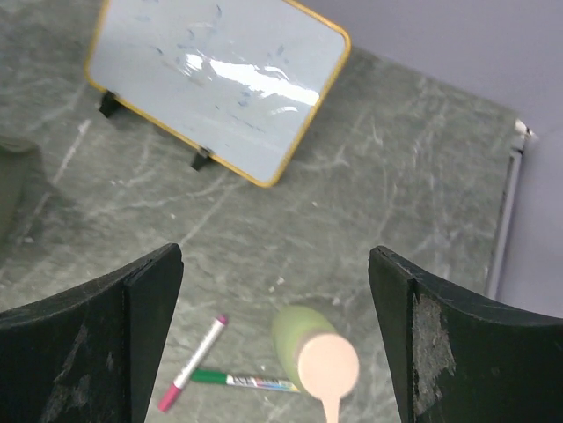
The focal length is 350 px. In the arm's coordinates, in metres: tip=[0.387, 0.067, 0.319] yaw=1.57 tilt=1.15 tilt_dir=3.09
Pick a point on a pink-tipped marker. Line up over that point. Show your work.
Pink-tipped marker: at (174, 389)
Where the gripper would land: (261, 283)
Gap right in the picture ~ -0.099 m
Gap up in the picture ~ -0.122 m
Picture right, in the arm's axes = (cos(yaw), sin(yaw)) = (cos(1.57), sin(1.57)) = (0.001, 1.000)
Picture up, in the arm's axes = (-sin(yaw), cos(yaw)) = (-1.000, 0.001)
Move = gap right * picture right + gap up * picture up = -0.099 * (0.001, 1.000) + (-0.122) * (-1.000, 0.001) = (0.122, -0.099) m
Goal = tip + move = (0.387, 0.067) + (0.122, -0.099) = (0.509, -0.032) m
Distance to move = sqrt(0.122**2 + (-0.099)**2) = 0.157 m
Lined up before moving (within 0.02 m)? 0.157 >= 0.02, so no
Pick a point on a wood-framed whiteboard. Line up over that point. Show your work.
Wood-framed whiteboard: at (233, 75)
Where the gripper would land: (261, 283)
Gap right in the picture ~ -0.043 m
Gap up in the picture ~ 0.246 m
Picture right, in the arm's axes = (cos(yaw), sin(yaw)) = (cos(1.57), sin(1.57)) = (0.001, 1.000)
Picture up, in the arm's axes = (-sin(yaw), cos(yaw)) = (-1.000, 0.001)
Move = gap right * picture right + gap up * picture up = -0.043 * (0.001, 1.000) + 0.246 * (-1.000, 0.001) = (-0.246, -0.043) m
Goal = tip + move = (0.387, 0.067) + (-0.246, -0.043) = (0.141, 0.024) m
Distance to move = sqrt((-0.246)**2 + (-0.043)**2) = 0.250 m
Lined up before moving (within 0.02 m)? 0.250 >= 0.02, so no
